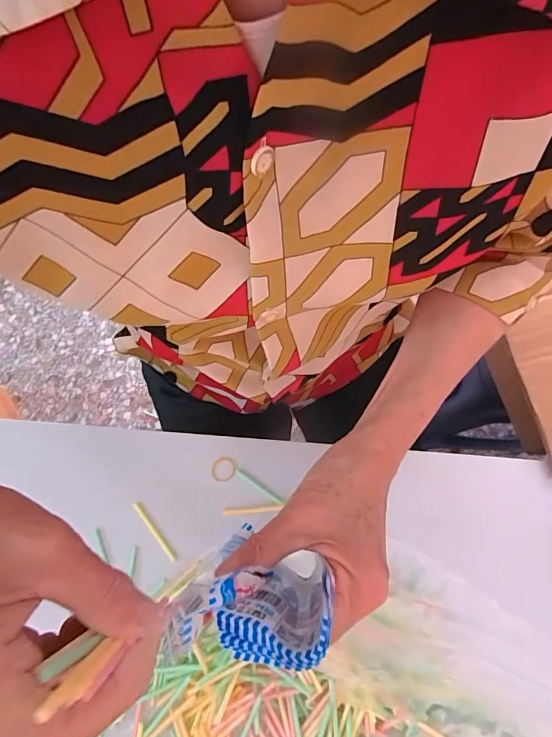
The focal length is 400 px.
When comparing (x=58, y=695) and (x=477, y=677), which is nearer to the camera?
(x=58, y=695)

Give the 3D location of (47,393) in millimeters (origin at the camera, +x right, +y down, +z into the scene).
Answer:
(-596, 65, 1056)

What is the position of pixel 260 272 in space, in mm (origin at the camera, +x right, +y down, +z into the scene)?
(-9, -54, 228)

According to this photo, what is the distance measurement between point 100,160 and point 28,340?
1093 mm

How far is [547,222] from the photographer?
24.2cm

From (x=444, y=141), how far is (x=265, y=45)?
0.086m

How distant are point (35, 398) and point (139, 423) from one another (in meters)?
0.285

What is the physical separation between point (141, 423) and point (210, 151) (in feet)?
3.070

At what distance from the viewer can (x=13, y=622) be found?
13.8 centimetres

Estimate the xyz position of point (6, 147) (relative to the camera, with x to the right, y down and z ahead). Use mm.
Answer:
(-117, -96, 175)

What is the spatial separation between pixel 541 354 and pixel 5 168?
1.425 ft

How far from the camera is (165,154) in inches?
7.32

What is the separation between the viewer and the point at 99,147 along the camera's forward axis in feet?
0.598

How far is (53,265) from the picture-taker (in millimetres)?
225

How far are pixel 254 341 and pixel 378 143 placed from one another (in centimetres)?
17.0

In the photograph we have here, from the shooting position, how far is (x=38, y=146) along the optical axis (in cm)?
17.7

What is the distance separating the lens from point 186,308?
248 mm

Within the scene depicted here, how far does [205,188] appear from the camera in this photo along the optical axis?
19.6 cm

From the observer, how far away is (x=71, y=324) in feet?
3.629

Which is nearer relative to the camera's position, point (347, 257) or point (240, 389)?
point (347, 257)

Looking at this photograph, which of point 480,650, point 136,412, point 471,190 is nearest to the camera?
point 471,190

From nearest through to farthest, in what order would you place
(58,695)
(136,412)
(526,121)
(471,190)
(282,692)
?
(58,695), (526,121), (471,190), (282,692), (136,412)

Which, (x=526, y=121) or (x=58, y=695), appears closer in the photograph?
(x=58, y=695)
